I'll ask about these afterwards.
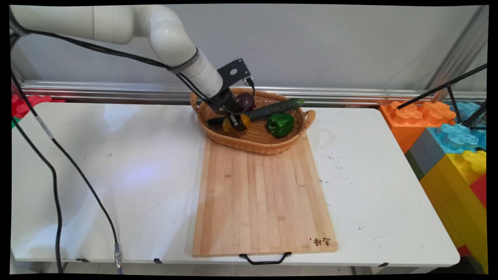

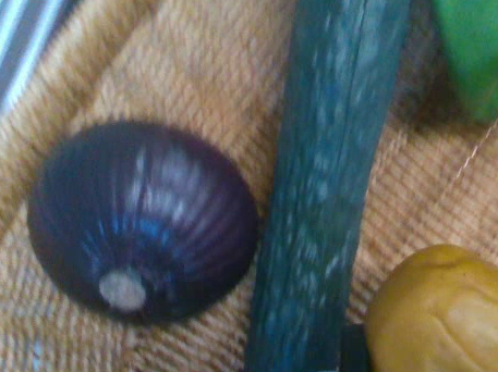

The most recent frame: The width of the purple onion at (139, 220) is 7.7 cm.
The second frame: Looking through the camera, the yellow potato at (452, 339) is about 15.6 cm away.
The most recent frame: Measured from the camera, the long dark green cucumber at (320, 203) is 22.3 cm away.
